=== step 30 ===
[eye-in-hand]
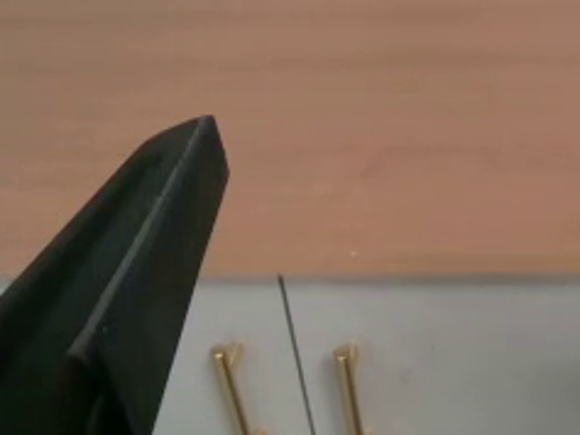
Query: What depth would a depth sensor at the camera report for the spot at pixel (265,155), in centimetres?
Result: approx. 57.1cm
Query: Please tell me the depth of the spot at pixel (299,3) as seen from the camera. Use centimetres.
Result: approx. 78.6cm
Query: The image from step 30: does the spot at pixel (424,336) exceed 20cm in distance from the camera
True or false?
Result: true
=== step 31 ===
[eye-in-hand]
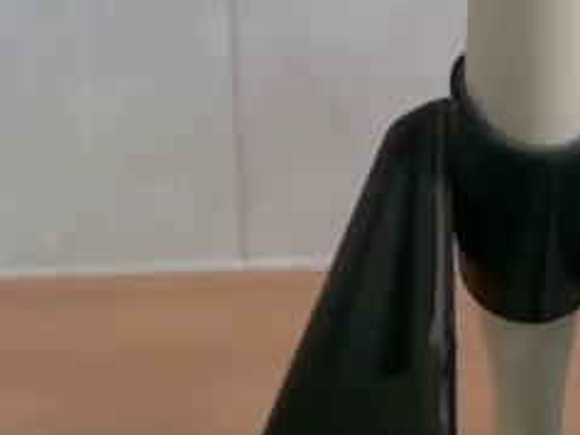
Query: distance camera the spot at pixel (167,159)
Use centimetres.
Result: approx. 69.2cm
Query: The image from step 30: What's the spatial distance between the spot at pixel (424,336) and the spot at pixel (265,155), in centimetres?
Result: approx. 16.9cm
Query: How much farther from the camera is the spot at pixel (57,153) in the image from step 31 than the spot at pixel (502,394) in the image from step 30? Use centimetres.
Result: 14.4cm
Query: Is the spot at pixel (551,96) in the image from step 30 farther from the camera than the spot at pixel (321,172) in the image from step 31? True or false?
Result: false
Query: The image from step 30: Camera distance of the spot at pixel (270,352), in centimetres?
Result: approx. 54.2cm
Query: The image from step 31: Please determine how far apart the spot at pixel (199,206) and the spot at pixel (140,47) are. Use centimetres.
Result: approx. 14.9cm
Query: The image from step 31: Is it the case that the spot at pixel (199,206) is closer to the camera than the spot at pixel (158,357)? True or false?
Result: false
